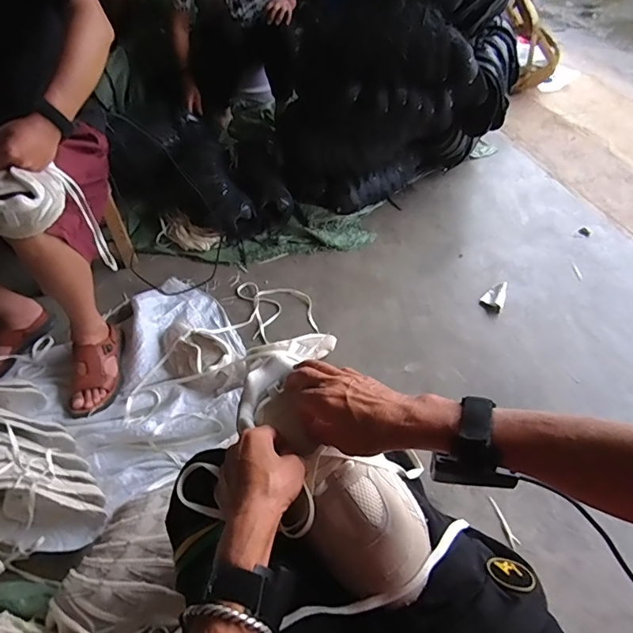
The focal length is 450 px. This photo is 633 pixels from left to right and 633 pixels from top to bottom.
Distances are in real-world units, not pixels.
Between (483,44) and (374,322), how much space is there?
1081 millimetres

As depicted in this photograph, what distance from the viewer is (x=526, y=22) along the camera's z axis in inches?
88.00

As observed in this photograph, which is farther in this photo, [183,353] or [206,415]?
[183,353]

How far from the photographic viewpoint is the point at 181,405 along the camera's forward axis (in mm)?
1144

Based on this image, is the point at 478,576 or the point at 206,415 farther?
the point at 206,415

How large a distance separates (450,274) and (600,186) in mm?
946

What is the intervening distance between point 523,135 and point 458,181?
1.935ft

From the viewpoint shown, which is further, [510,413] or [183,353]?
[183,353]

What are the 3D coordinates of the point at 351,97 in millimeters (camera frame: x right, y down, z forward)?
(104, -659, 1373)

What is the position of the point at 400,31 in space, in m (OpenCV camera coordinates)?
(0.241, -0.822, 1.317)

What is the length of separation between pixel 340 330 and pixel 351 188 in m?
0.629

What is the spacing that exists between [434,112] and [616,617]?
1351mm

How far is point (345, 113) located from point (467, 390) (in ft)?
3.110

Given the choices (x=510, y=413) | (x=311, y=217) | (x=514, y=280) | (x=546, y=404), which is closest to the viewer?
(x=510, y=413)

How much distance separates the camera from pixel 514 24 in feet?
7.544

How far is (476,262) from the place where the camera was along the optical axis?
1624mm

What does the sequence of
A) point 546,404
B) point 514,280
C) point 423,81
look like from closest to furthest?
1. point 546,404
2. point 423,81
3. point 514,280

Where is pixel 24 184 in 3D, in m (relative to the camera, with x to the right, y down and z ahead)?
(-0.532, -0.240, 0.823)

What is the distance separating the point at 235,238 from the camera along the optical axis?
165.2 centimetres

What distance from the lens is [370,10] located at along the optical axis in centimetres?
127.6

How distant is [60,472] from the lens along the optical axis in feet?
3.250

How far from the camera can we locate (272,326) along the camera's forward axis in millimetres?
1406

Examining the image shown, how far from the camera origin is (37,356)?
135.5 centimetres
